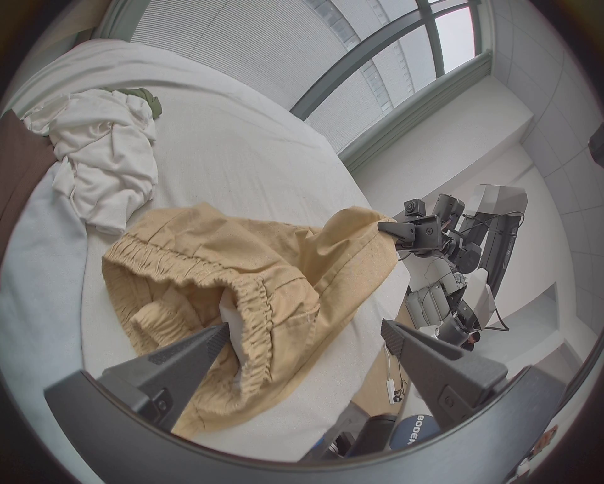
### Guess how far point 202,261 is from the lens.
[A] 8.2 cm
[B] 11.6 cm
[B] 11.6 cm

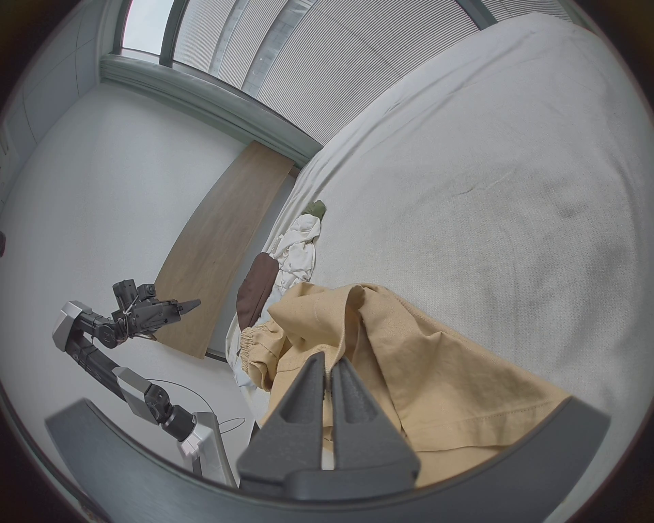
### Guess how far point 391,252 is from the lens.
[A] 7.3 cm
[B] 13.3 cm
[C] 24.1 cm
[C] 24.1 cm

